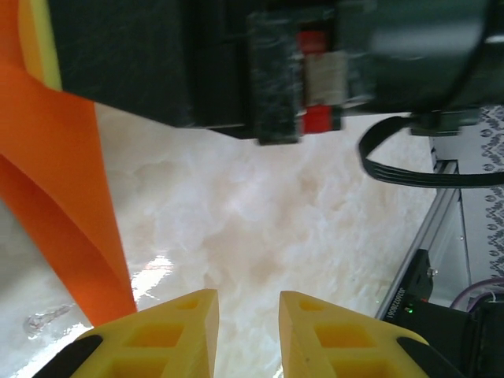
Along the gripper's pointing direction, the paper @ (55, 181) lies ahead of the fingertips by 1.2in.
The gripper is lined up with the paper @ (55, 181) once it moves 2.7in left and 1.1in up.
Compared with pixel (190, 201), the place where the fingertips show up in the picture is lower.
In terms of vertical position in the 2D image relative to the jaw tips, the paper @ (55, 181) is further up.
